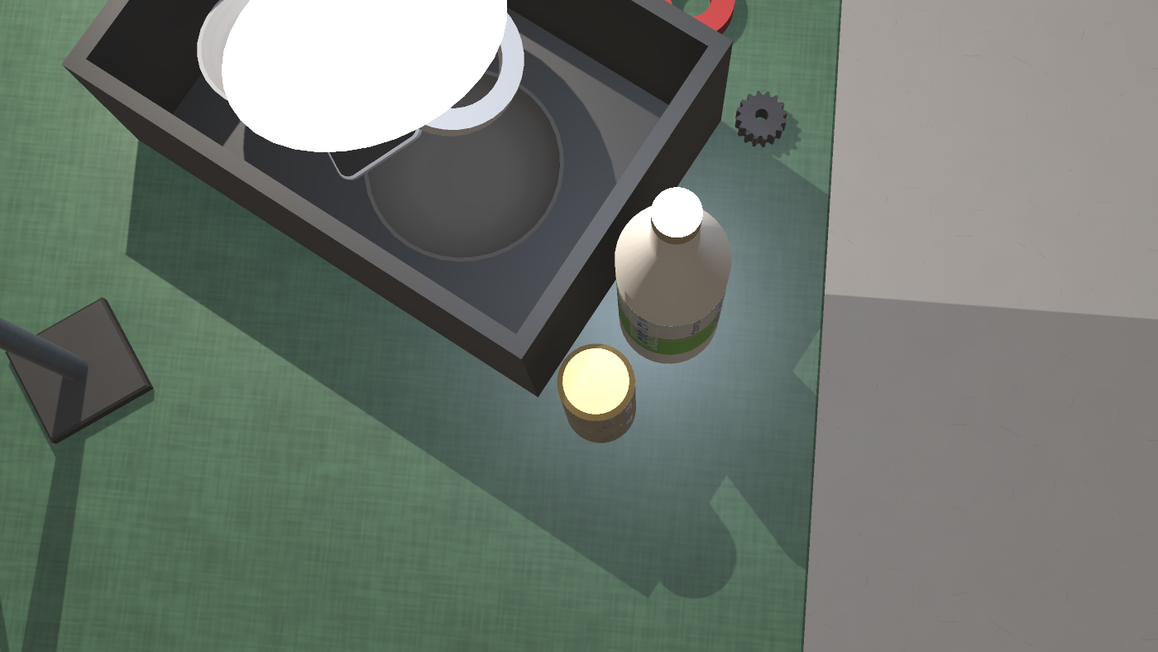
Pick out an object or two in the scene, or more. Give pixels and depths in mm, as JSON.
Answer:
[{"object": "bowl", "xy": [473, 182], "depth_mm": 1239}, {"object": "bottle", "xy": [672, 277], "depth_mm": 996}]

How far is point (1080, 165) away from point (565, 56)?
3.720 feet

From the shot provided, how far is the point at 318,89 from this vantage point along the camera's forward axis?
3.677 feet

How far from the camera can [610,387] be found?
1075 millimetres

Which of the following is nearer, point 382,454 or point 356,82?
point 356,82

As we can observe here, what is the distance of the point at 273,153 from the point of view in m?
1.254

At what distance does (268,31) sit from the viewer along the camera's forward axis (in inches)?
45.38

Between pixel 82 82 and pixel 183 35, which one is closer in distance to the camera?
pixel 82 82

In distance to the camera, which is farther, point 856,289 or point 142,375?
point 856,289

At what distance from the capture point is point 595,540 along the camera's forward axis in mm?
1190

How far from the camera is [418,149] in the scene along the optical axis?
1.243 metres

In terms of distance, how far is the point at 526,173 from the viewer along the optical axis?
1.235 meters

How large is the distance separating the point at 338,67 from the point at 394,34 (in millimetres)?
47

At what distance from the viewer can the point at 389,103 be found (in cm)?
109.9

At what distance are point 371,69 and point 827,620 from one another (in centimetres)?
118.8

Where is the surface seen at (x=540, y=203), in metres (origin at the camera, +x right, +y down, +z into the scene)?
(-0.029, -0.093, 1.215)

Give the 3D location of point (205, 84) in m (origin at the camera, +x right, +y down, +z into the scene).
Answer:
(-0.296, -0.191, 1.267)

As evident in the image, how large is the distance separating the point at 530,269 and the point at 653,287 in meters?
0.235
